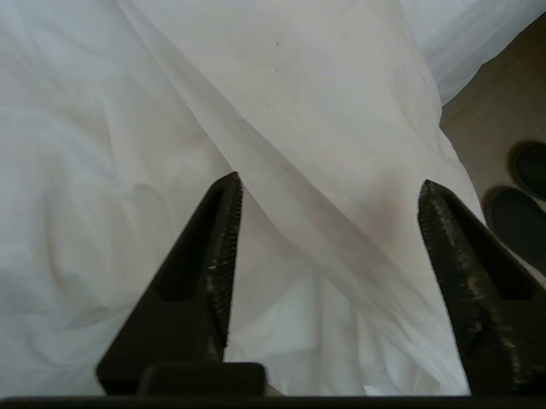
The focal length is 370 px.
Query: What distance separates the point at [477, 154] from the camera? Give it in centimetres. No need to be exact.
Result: ~78 centimeters
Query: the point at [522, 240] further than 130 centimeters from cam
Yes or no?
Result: no
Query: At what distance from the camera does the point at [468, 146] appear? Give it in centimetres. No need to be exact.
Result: ~78 centimeters
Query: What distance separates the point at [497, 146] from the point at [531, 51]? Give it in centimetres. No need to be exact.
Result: ~24 centimeters
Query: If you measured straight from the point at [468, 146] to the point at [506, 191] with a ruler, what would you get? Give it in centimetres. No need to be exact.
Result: ~13 centimeters
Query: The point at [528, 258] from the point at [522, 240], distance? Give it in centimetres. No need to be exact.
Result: ~4 centimeters
